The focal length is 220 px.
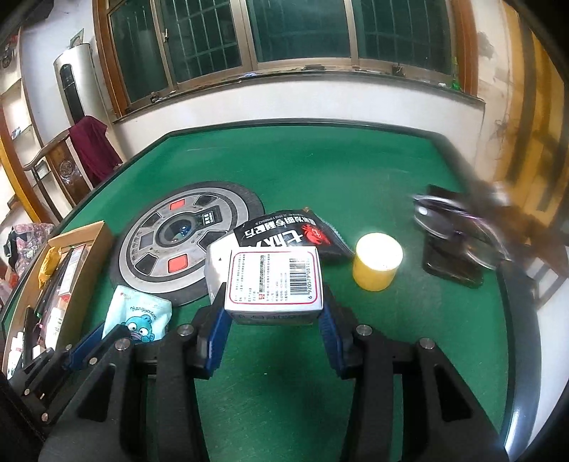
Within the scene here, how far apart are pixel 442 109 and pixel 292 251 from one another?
1.268 meters

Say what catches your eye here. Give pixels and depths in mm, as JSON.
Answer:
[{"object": "white medicine box", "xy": [275, 280], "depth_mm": 101}, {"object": "yellow cup", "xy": [376, 263], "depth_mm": 152}, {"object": "black snack bag", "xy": [294, 234], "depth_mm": 172}]

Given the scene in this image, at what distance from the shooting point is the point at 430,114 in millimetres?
803

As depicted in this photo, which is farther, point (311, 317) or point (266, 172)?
point (266, 172)

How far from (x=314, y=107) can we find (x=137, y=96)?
1486 mm

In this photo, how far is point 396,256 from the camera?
6.02 inches

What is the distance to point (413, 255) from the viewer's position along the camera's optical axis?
0.187 m

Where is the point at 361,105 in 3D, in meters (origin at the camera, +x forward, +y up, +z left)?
(0.934, 0.669, -0.454)

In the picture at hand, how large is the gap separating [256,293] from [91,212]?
0.488 m

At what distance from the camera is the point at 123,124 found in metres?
1.413

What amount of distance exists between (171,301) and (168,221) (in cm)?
13.5

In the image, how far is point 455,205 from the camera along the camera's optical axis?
17.0 centimetres

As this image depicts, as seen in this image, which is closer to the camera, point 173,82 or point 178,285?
point 178,285

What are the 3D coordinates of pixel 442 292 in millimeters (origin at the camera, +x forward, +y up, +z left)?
(152, -53, -155)

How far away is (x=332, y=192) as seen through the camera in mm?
277

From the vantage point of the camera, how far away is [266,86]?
1016mm

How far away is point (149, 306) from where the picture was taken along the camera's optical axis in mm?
156

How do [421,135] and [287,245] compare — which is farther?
[421,135]
